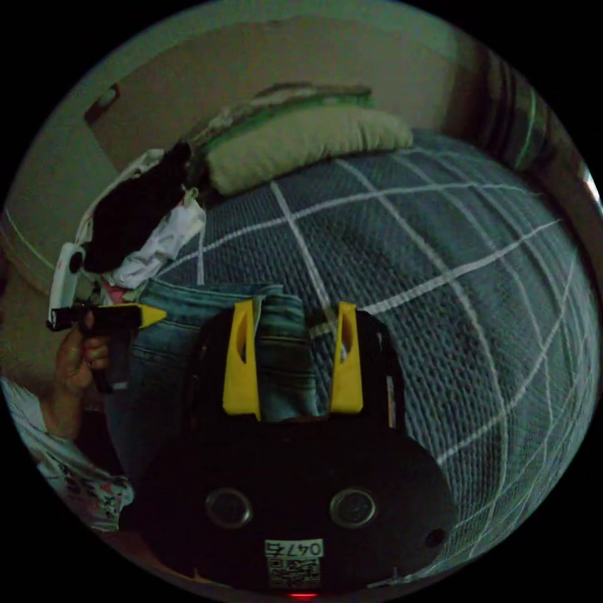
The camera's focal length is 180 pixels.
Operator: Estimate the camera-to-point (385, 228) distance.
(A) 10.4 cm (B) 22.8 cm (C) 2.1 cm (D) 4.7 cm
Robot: (B)
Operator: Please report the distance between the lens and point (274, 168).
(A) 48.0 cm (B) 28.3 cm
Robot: (B)
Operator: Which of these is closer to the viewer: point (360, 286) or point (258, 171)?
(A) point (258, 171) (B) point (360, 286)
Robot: (B)
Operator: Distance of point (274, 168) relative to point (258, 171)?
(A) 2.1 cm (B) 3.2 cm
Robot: (B)
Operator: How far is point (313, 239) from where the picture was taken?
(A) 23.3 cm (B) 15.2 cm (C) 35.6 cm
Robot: (A)
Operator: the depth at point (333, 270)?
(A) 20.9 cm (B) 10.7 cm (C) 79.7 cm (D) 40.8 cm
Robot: (A)
